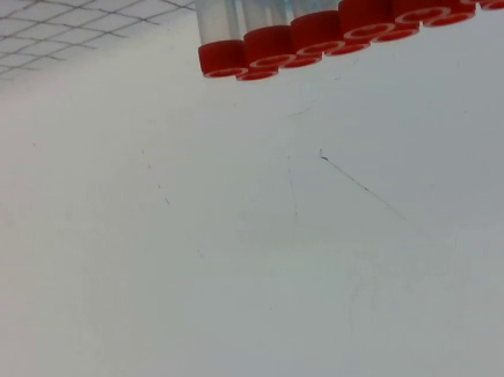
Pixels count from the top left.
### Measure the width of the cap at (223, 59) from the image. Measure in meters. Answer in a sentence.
The true width of the cap at (223, 59) is 0.028 meters.

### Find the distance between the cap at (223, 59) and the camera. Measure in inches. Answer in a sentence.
Relative to the camera, the cap at (223, 59) sits at a depth of 16.6 inches.

